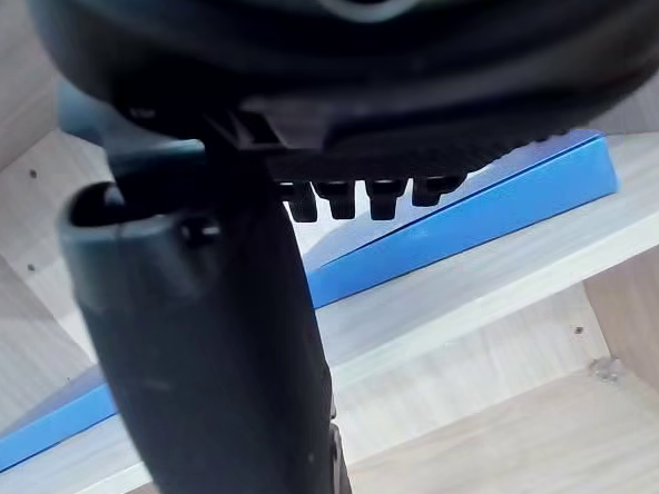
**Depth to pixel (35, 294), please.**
49.6 cm

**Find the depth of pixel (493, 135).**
5.5 cm

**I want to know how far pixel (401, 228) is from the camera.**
21.1 cm

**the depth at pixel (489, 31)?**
3.9 cm

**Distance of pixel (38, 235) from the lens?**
47.5 cm

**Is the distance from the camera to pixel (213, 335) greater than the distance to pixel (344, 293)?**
no

